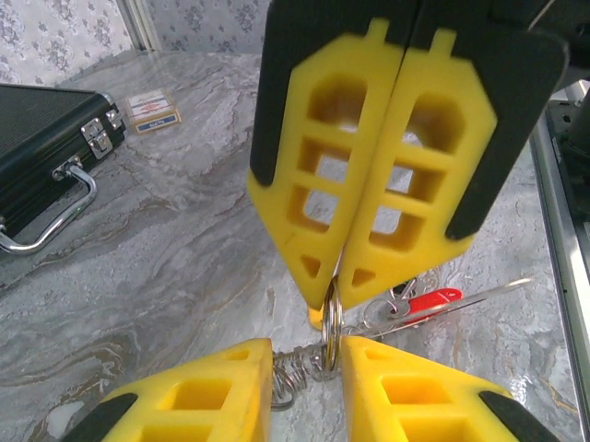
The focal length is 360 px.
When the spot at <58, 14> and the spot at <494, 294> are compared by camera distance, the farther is the spot at <58, 14>.
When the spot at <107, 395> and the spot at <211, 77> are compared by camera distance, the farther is the spot at <211, 77>.
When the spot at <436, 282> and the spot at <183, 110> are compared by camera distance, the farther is the spot at <183, 110>.
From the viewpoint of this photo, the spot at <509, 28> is 61 millimeters away.
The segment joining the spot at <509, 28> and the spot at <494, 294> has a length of 238 millimeters.
